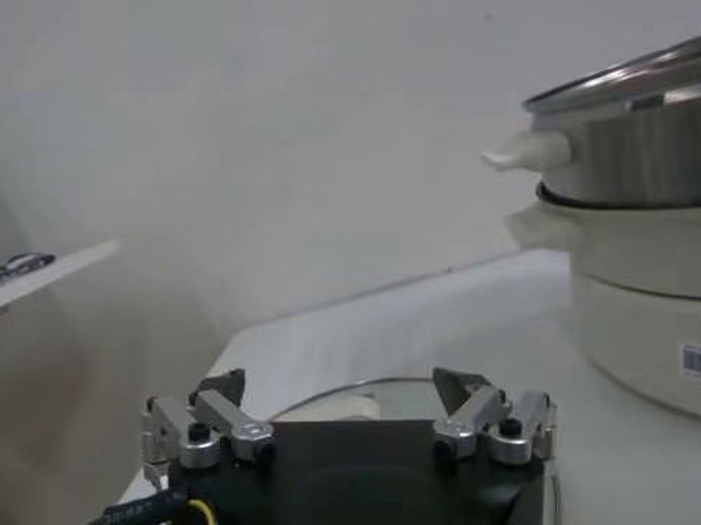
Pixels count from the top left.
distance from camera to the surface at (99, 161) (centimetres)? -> 72.2 centimetres.
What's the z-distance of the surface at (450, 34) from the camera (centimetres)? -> 63.9 centimetres.
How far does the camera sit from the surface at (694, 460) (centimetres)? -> 28.9 centimetres.
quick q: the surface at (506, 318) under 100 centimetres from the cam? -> Yes.
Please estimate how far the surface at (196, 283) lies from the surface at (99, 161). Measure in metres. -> 0.248 metres.
